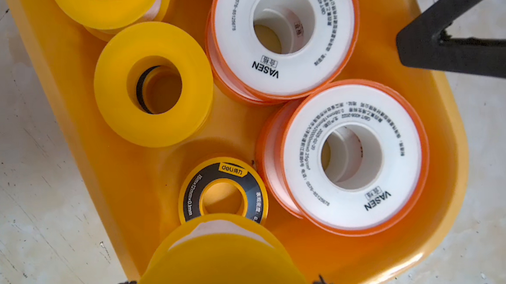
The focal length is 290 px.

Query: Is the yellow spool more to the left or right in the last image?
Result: left
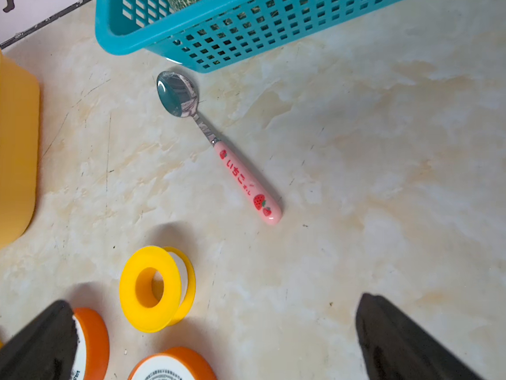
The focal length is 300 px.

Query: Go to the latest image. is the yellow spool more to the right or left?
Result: left
